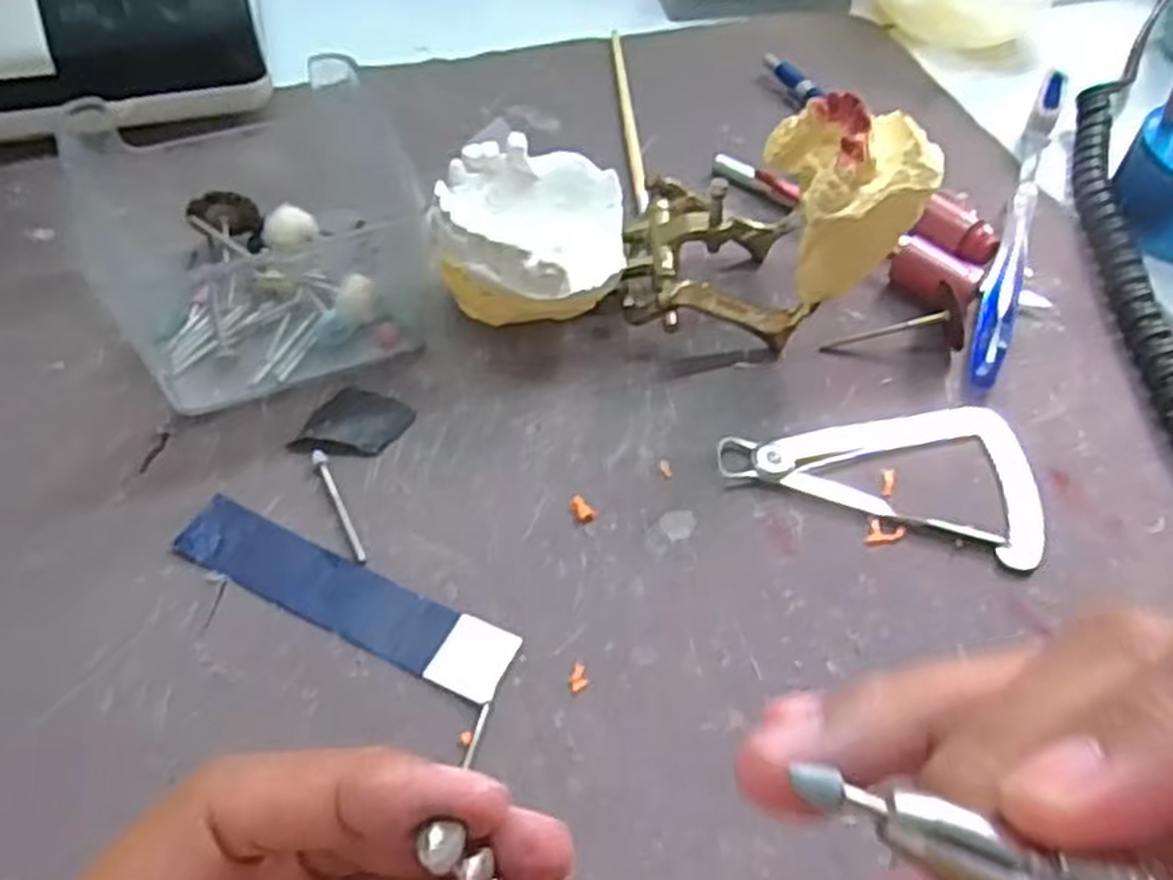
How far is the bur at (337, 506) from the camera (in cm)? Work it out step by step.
Endpoints: (315, 450), (361, 564)
Actual span ≈ 3.7 cm
Apparent span = √((361 - 315)² + (564 - 450)²) = 123 px
Focal length ≈ 940 px
Distance = focal length × actual span / apparent span = 940 × 3.7 / 123 = 28.3 cm
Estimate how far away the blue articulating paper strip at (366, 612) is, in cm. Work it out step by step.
Endpoints: (189, 522), (504, 674)
Actual span ≈ 9.7 cm
Apparent span = √((504 - 189)² + (674 - 522)²) = 350 px
Distance = focal length × actual span / apparent span = 940 × 9.7 / 350 = 26.1 cm
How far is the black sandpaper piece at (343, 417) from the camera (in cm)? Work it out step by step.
Endpoints: (287, 448), (415, 412)
Actual span ≈ 4.2 cm
Apparent span = √((415 - 287)² + (448 - 412)²) = 133 px
Distance = focal length × actual span / apparent span = 940 × 4.2 / 133 = 29.7 cm
